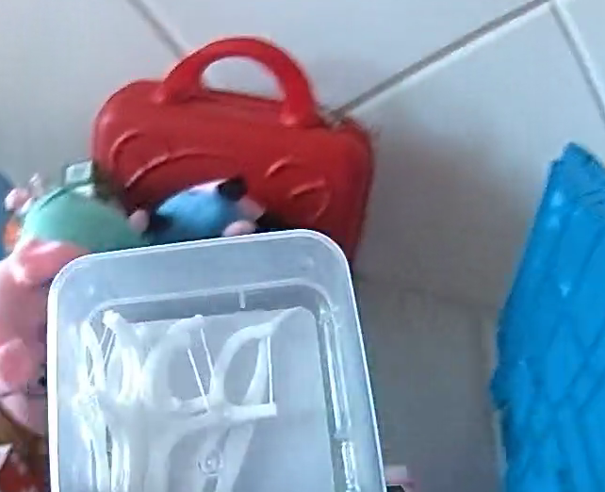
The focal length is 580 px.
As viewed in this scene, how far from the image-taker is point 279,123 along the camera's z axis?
1.915ft

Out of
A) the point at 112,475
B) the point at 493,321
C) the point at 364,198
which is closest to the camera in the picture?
the point at 112,475

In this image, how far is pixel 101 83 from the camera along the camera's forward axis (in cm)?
73.0

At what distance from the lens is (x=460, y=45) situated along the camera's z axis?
0.670m

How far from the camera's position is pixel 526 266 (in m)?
0.528

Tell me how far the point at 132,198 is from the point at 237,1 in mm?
283

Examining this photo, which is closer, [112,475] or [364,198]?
[112,475]

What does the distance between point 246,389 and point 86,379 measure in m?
0.032

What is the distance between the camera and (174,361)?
4.37 inches

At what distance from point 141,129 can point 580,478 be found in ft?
1.658

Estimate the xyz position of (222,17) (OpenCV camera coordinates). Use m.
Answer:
(-0.091, -0.287, 0.684)

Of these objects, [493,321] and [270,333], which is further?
[493,321]

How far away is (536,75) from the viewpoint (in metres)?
0.672

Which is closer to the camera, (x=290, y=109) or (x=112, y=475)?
(x=112, y=475)

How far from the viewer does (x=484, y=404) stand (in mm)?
601

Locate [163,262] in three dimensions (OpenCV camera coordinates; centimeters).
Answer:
(-2.9, 0.3, 11.9)

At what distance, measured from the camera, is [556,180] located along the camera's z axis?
48.6cm

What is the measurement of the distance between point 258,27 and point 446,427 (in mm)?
507

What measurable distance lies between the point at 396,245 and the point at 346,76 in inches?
9.29

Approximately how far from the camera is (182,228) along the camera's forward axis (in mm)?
521

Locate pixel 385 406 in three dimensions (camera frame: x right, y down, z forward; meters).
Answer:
(0.086, 0.159, 0.567)

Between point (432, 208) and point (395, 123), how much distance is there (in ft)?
0.405

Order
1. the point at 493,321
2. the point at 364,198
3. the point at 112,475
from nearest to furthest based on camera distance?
1. the point at 112,475
2. the point at 364,198
3. the point at 493,321
